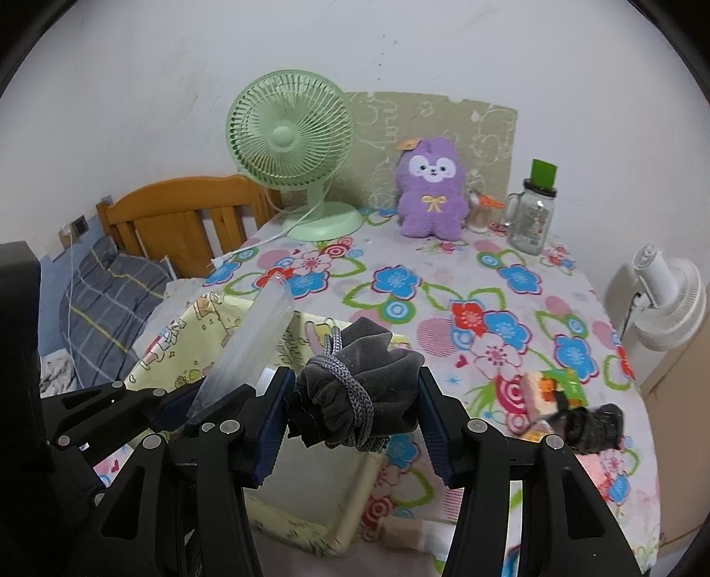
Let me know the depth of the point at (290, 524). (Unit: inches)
4.3 in.

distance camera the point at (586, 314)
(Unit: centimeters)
32.3 cm.

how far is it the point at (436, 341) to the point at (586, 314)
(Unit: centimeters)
28.3 cm.

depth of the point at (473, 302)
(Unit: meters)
0.359 m.

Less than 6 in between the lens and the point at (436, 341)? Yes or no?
No.

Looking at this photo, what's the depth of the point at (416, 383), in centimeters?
10.5 cm.

